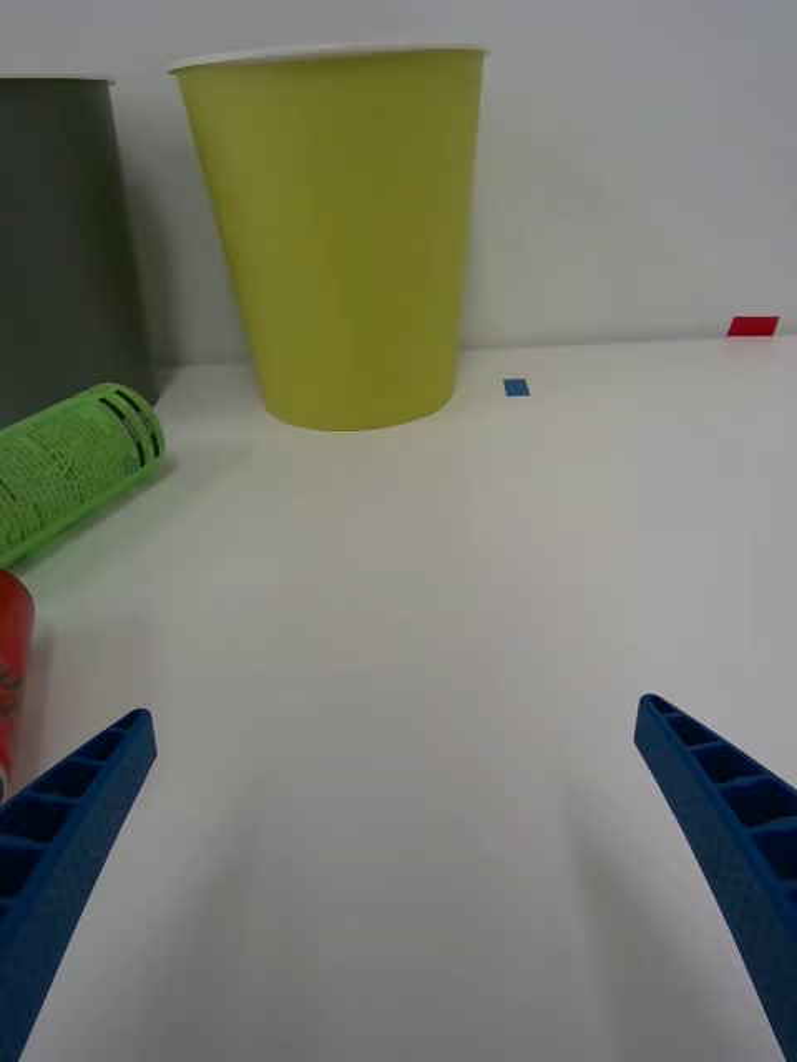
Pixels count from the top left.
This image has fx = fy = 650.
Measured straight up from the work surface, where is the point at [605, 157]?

About 15.8 cm

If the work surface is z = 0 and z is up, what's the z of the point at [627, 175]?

About 14.3 cm

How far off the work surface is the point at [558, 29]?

About 24.5 cm

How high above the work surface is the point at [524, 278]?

About 6.2 cm

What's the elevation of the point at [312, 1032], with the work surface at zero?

About 0.0 cm

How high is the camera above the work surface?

About 20.0 cm

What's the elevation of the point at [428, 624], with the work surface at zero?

About 0.0 cm

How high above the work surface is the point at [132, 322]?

About 7.0 cm

